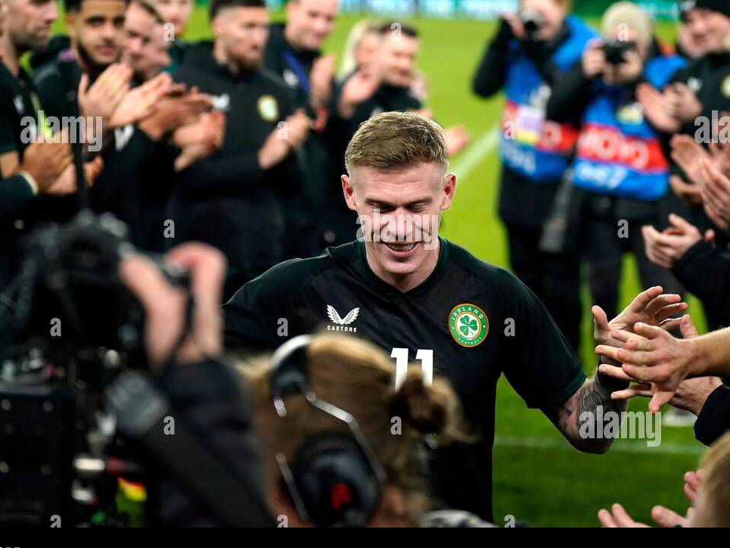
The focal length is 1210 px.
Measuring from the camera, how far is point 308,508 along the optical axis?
85.4 inches

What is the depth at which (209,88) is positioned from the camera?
7.79 meters

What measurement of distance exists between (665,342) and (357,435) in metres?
1.51

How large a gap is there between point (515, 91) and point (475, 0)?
31.6 m

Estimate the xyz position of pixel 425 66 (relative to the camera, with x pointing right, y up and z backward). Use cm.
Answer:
(134, 459, -2670)

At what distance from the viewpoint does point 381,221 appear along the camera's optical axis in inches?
153

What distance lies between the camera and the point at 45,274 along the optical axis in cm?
186

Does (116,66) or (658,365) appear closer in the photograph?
(658,365)

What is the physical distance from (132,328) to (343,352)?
2.37 ft

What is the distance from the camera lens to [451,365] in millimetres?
3877

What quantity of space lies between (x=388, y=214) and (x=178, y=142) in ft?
11.3

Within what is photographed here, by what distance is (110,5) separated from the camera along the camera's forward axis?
7155 mm

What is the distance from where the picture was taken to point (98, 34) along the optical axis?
7.13m

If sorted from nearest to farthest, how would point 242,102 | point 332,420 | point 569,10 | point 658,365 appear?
point 332,420 < point 658,365 < point 242,102 < point 569,10

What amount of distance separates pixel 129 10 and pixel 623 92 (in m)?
3.62

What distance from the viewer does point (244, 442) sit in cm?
187

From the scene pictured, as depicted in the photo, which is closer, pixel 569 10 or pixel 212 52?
pixel 212 52

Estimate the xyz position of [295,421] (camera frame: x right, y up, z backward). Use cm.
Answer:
(-13, -28, -228)

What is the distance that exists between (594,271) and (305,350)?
669 cm

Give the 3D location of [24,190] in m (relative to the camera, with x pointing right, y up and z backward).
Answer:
(-1.56, 0.38, -5.61)

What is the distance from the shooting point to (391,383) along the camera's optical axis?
8.34 feet

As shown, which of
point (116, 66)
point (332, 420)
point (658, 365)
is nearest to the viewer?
point (332, 420)

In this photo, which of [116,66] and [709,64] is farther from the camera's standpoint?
[709,64]
